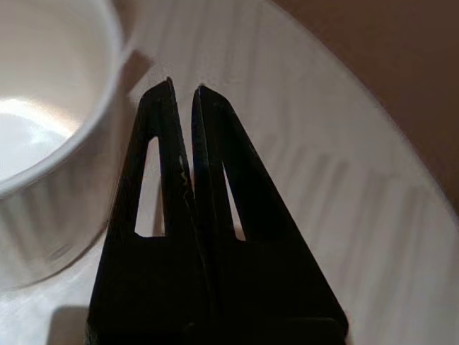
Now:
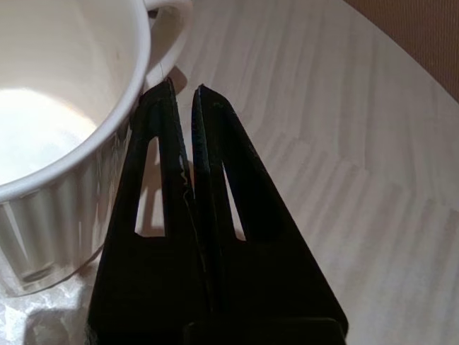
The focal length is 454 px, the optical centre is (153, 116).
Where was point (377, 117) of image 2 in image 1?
[256, 78]
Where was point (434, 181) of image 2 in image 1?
[307, 129]
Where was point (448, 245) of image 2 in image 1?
[315, 185]
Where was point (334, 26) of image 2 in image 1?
out of view
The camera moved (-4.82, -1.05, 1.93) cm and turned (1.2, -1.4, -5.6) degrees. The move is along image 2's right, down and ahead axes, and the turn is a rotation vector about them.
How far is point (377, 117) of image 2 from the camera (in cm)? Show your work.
In image 1: (256, 78)
Lens distortion: small
Corrected for the turn = (256, 78) rotated by (-1.2, 1.4, 5.6) degrees = (270, 98)
Shift in x = 270 - 377 = -107 px
Pixels from centre = 270 - 153 = 117 px
Depth = (focal length * move right - pixels from centre * move ahead) / shift = (454 * (-4.82) - 117 * 1.93) / (-107) = (-2188.28 - 225.81) / (-107) = -2414.09 / (-107) = 22.6 cm
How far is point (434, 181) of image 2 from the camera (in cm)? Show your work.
In image 1: (307, 129)
Lens distortion: small
Corrected for the turn = (307, 129) rotated by (-1.2, 1.4, 5.6) degrees = (317, 154)
Shift in x = 317 - 434 = -117 px
Pixels from centre = 317 - 153 = 164 px
Depth = (focal length * move right - pixels from centre * move ahead) / shift = (454 * (-4.82) - 164 * 1.93) / (-117) = (-2188.28 - 316.52) / (-117) = -2504.8 / (-117) = 21.4 cm
